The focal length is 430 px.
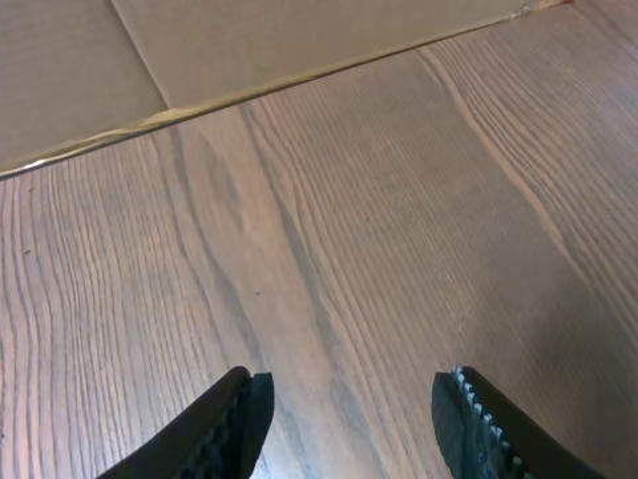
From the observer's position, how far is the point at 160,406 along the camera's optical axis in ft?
0.976

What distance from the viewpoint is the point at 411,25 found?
42.8 centimetres

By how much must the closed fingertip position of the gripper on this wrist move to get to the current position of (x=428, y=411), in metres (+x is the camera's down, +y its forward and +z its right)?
(0.079, 0.182, 0.065)

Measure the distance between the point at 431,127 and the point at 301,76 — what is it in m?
0.141

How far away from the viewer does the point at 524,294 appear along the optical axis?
307 mm

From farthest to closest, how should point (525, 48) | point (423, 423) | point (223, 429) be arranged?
point (525, 48) → point (423, 423) → point (223, 429)

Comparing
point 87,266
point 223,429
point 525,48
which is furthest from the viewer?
point 525,48

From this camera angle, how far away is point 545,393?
27.4cm

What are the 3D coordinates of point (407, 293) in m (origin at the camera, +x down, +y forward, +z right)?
(0.040, 0.317, 0.066)

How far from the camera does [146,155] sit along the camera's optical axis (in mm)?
406

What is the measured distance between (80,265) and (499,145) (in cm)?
36.6

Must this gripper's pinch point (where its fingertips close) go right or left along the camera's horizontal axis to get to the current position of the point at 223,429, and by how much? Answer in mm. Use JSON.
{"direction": "left", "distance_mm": 23}

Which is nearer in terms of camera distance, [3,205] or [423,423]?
[423,423]

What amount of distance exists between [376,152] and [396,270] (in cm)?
11.7

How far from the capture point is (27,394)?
1.020 feet

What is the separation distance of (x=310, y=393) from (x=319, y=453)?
37 millimetres

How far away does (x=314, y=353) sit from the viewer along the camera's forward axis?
0.303 meters

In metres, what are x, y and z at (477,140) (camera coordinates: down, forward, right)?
(-0.090, 0.380, 0.144)

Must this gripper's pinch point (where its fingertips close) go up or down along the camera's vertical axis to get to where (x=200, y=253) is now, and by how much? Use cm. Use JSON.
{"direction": "up", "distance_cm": 2.3}

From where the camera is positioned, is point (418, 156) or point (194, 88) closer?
point (418, 156)

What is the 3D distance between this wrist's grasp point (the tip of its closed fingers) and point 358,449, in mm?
203

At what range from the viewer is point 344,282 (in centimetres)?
32.6

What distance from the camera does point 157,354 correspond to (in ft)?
1.034

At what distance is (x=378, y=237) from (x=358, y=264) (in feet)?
0.092

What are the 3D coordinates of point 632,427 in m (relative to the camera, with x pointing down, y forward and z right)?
(0.121, 0.258, 0.200)

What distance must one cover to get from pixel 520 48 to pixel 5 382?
1.759 feet

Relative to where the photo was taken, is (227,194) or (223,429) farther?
(227,194)
